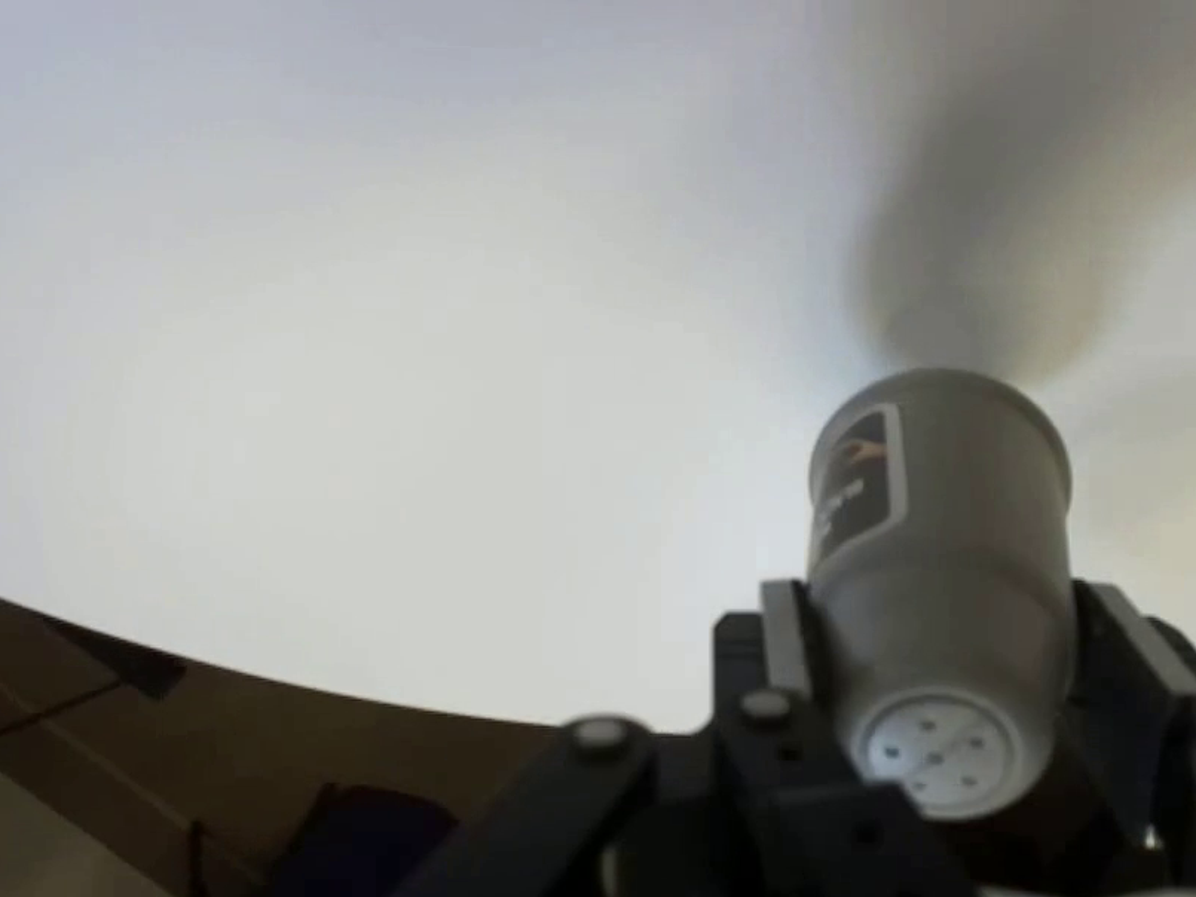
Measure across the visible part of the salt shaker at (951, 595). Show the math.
True span ≈ 3.7 cm
Opposite edges: (812, 601), (1072, 590)
Span in the image = sqrt((1072 - 812)^2 + (601 - 590)^2) = 260 px
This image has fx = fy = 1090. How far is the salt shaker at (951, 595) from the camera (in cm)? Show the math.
Distance = focal length * true span / span in the image = 1090 * 3.7 / 260 = 15.5 cm
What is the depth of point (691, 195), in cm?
21.4
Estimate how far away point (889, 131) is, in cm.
20.1
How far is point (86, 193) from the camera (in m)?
0.235
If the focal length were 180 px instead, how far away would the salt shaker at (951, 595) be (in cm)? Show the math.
Distance = focal length * true span / span in the image = 180 * 3.7 / 260 = 2.6 cm
